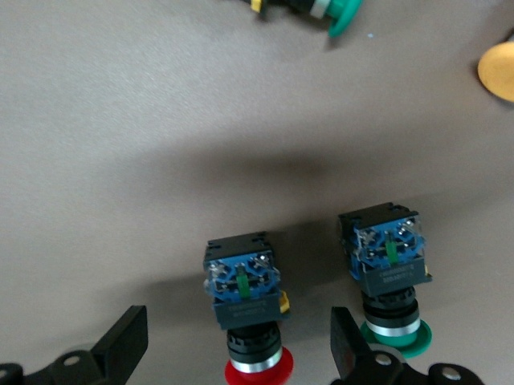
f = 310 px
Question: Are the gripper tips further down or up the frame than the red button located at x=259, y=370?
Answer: up

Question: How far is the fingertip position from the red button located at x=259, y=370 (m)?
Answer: 0.03

